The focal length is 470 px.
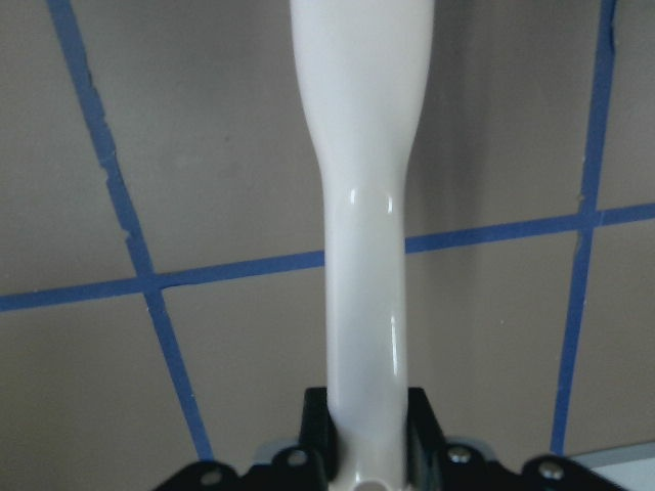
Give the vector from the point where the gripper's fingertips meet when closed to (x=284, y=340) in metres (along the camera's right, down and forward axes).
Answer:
(-0.040, -0.002, 0.123)

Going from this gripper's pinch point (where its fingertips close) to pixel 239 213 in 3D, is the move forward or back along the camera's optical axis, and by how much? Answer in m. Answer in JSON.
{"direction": "forward", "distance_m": 0.087}

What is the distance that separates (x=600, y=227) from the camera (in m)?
0.268

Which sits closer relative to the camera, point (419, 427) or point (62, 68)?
point (419, 427)

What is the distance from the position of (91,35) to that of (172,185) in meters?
0.074

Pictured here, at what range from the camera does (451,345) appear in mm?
296

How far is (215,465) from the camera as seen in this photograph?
10.7 cm

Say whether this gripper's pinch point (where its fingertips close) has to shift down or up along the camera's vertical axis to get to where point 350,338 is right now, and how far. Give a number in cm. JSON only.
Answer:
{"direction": "up", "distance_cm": 3.4}

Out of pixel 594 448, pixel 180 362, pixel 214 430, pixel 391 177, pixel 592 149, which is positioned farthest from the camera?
pixel 594 448

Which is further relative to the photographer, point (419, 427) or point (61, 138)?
point (61, 138)

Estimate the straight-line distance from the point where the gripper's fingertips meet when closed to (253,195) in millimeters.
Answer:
130

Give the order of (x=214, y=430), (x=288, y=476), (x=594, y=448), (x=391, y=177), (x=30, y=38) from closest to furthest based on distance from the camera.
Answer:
(x=288, y=476) → (x=391, y=177) → (x=30, y=38) → (x=214, y=430) → (x=594, y=448)

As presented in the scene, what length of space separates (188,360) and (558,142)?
241 mm

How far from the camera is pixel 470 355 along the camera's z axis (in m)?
0.300

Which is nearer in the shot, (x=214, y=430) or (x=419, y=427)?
(x=419, y=427)

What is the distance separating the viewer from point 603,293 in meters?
0.288

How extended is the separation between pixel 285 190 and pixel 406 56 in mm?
127

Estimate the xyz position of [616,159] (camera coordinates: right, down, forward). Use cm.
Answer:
(15.1, -4.4, 25.1)

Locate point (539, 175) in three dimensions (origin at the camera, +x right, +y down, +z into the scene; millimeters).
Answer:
(110, -36, 252)

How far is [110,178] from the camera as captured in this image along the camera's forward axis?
0.234 metres

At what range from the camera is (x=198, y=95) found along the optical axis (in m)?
0.221

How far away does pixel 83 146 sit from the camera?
0.226 m

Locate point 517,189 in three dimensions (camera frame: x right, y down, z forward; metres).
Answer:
(0.099, -0.028, 0.254)

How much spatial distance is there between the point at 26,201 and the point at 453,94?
0.218 m

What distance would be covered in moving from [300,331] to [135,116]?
0.482 ft

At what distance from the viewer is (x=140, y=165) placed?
232 millimetres

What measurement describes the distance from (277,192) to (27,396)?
0.202 meters
